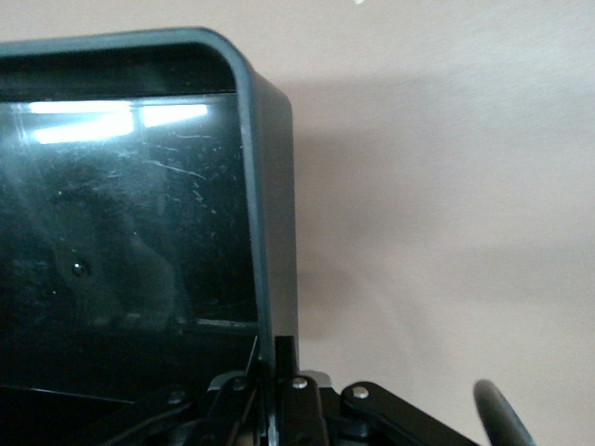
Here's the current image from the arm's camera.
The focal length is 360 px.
pixel (x=461, y=256) depth from viewpoint (cm) = 23
pixel of the box = (x=268, y=186)
